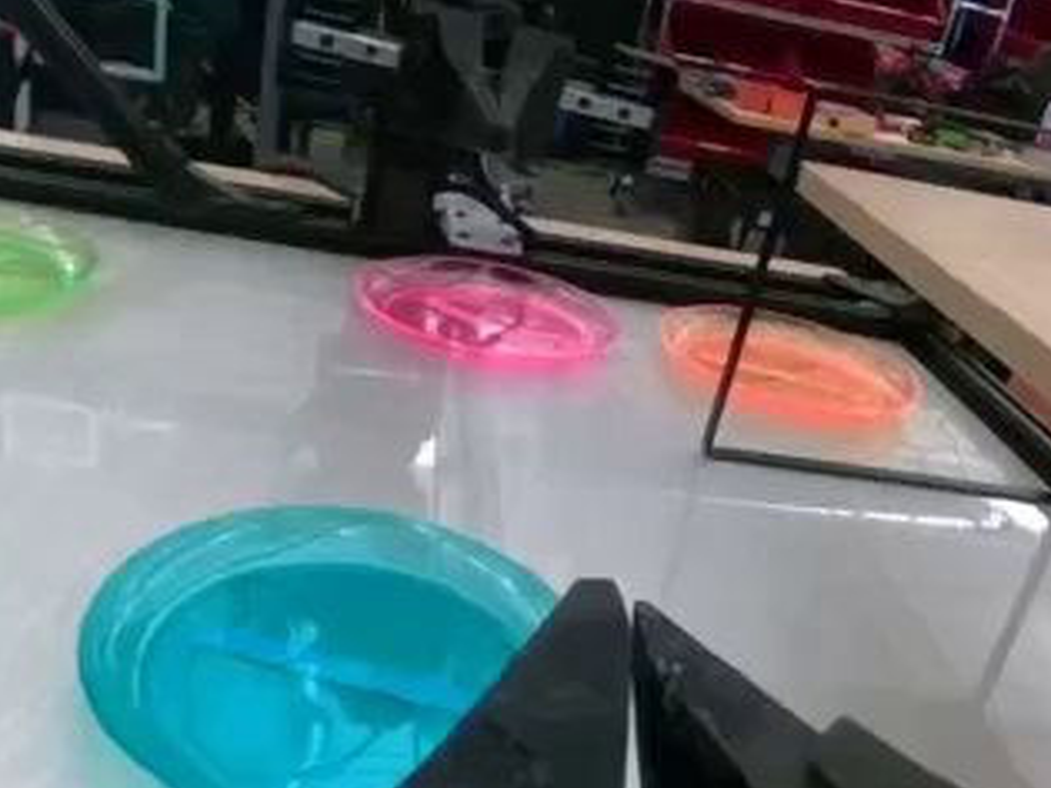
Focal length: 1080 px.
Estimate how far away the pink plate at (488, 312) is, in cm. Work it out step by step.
Actual size ≈ 15.2 cm
Edge pixels: (359, 292), (616, 331)
Size in pixels = sqrt((616 - 359)^2 + (331 - 292)^2) = 260 px
Depth = focal length * actual size / size in pixels = 1080 * 15.2 / 260 = 63.1 cm
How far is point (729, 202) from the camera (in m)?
2.862
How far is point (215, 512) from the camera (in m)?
0.402
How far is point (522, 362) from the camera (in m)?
0.580
